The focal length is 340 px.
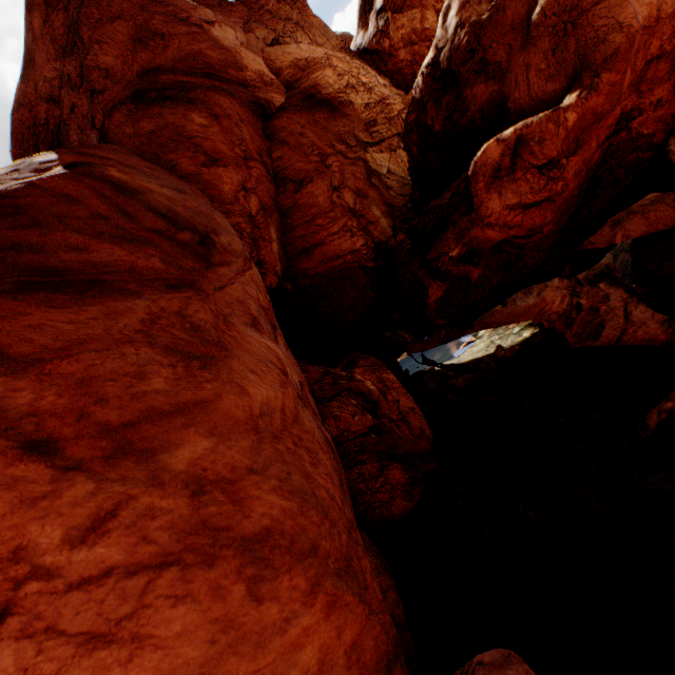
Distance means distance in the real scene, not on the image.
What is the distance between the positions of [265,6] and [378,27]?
28.1 ft

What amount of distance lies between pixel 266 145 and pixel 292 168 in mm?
1731

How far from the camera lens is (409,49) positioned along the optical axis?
82.6 feet

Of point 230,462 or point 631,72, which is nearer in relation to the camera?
point 230,462

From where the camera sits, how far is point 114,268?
27.0 ft

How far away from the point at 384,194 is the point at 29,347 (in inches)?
703

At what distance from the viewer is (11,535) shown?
494 cm

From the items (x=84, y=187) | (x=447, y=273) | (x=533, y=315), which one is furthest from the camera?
(x=533, y=315)

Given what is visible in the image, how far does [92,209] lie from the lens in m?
8.57

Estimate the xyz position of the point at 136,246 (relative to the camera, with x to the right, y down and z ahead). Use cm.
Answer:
(-529, -240, 888)

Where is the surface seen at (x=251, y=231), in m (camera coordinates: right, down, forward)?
(-4.11, -5.06, 16.12)

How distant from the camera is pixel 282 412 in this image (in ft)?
27.5

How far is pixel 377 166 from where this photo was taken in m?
19.8

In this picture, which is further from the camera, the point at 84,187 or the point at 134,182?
the point at 134,182

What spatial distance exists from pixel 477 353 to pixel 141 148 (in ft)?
136

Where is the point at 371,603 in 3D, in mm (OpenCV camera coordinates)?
(741, 5758, 7297)

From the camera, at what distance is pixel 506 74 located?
11.7 metres

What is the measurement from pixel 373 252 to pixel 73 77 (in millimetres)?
18399

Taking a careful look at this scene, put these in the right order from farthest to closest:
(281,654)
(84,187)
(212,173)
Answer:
(212,173), (84,187), (281,654)

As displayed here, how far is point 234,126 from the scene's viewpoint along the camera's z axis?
16.0m

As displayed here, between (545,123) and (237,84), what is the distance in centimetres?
1534

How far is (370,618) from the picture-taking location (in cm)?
704

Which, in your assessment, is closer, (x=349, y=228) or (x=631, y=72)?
(x=631, y=72)
